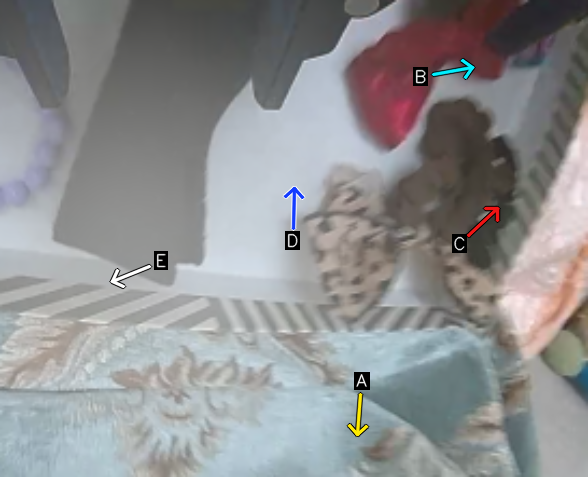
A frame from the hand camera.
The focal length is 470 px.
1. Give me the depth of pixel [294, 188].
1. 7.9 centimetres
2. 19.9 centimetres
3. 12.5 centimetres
2
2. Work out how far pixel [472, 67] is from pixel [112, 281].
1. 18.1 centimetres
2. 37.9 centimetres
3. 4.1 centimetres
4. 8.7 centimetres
1
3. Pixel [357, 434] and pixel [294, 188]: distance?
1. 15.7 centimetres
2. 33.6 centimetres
1
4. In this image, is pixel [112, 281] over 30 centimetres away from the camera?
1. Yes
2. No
2
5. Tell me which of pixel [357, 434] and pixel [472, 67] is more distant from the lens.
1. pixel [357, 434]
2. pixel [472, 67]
1
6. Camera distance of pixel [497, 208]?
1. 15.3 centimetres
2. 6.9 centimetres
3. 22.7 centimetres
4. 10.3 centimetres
3
